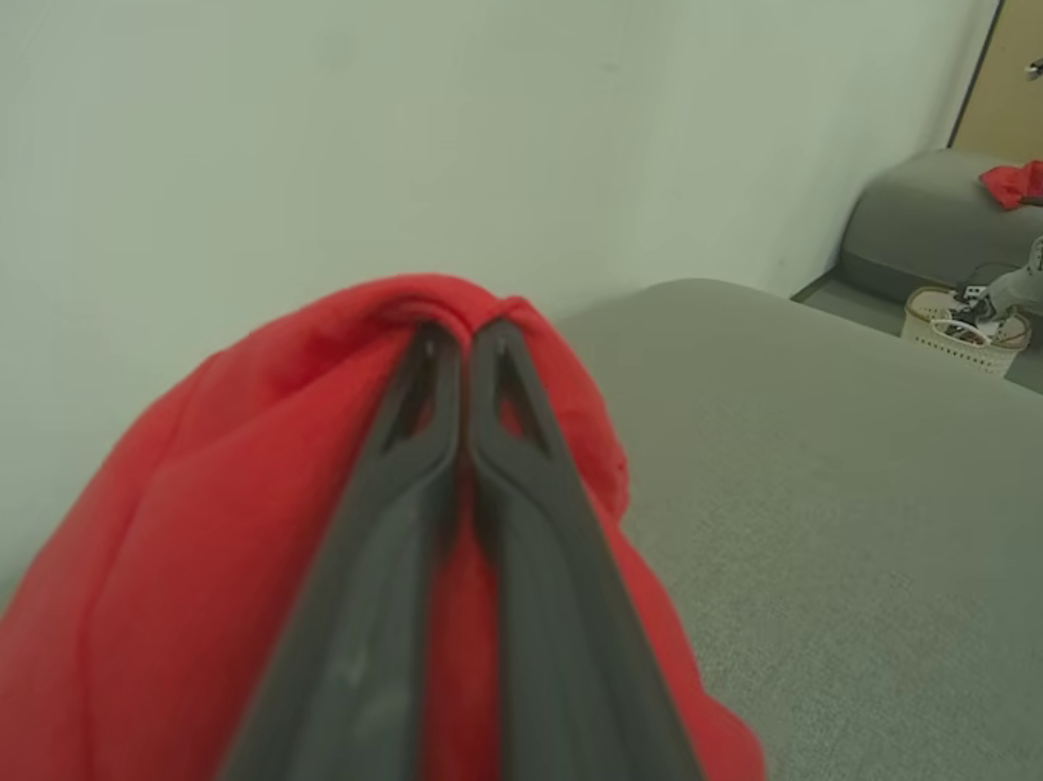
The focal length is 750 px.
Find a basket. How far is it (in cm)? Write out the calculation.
Position in the image: (983, 345)
Opposite edges: (907, 311), (1022, 350)
Size in pixels = sqrt((1022 - 907)^2 + (350 - 311)^2) = 121 px
Actual size ≈ 20.8 cm
Depth = focal length * actual size / size in pixels = 750 * 20.8 / 121 = 128.9 cm
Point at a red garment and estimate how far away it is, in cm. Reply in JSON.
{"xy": [1019, 183], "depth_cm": 150.7}
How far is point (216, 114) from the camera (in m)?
0.36
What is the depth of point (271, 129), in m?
0.38
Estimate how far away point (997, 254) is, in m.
1.48
